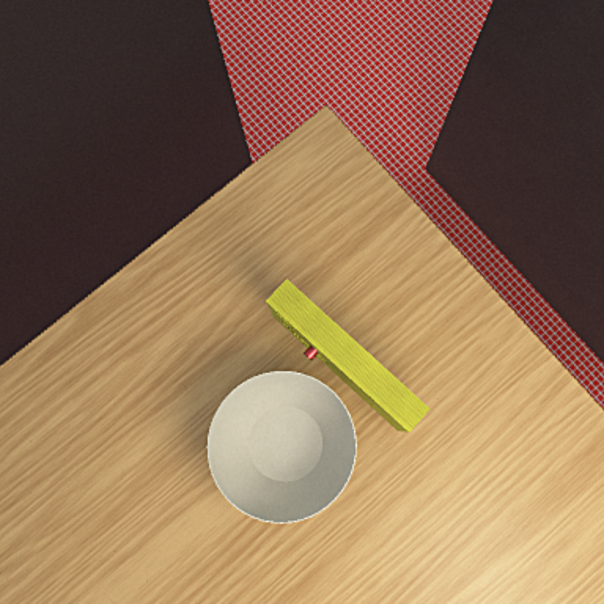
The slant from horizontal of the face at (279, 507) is 65°.
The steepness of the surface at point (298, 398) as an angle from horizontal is 55°.
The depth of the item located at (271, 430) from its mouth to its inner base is 0.069 m.
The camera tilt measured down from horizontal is 80°.
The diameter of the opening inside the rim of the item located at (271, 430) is 0.146 m.
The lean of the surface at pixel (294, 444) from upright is 90°.
